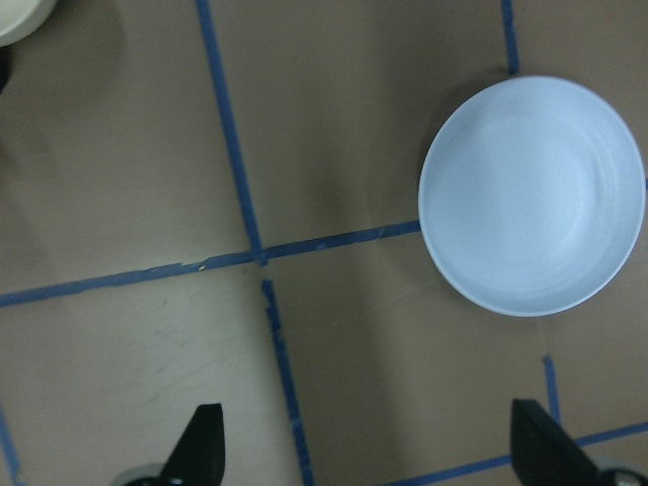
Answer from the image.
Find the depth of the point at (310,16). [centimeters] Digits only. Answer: 40.1
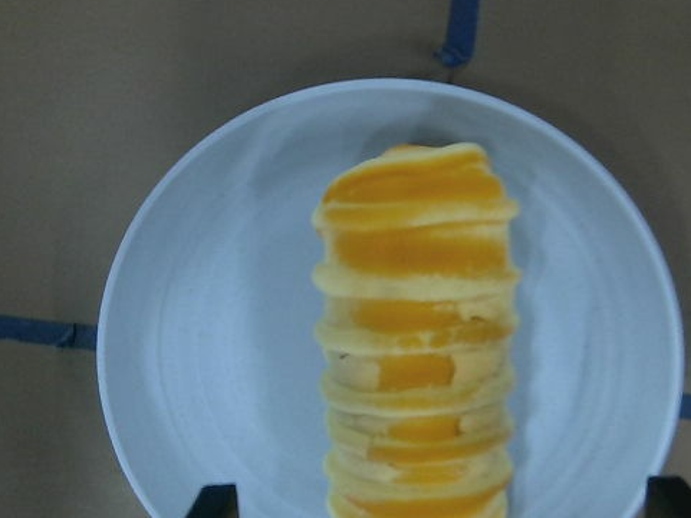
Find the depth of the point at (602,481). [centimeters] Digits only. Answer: 23.6
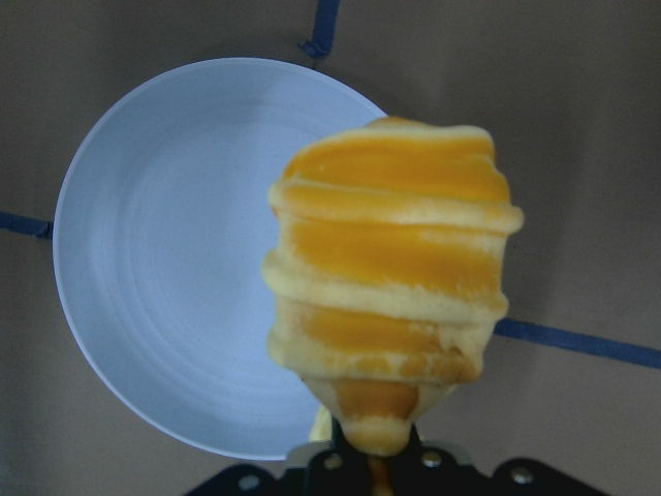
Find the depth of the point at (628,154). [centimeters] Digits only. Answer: 22.4
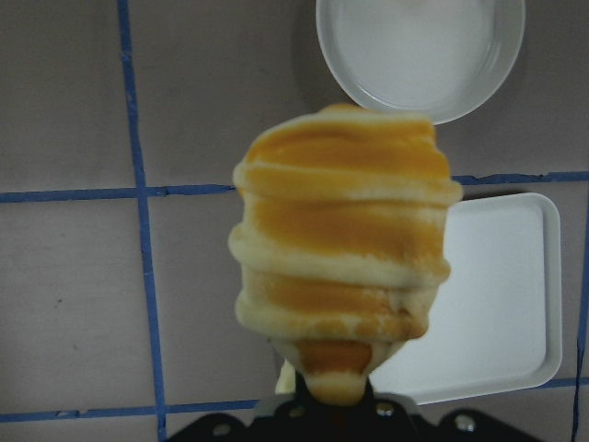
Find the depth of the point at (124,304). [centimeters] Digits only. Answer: 44.3
